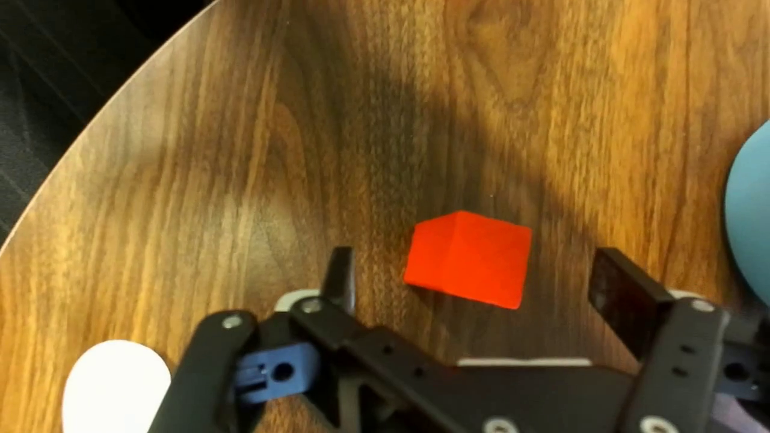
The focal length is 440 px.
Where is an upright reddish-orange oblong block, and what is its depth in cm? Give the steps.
Location: (469, 260)
Edge pixels: (459, 297), (480, 214)
Apparent size = sqrt((480 - 459)^2 + (297 - 214)^2) = 86 px
Actual size: about 3.0 cm
Depth = focal length * actual size / apparent size = 440 * 3.0 / 86 = 15.3 cm
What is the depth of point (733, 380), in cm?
11.3
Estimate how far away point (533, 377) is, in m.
0.09
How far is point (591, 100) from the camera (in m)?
0.24
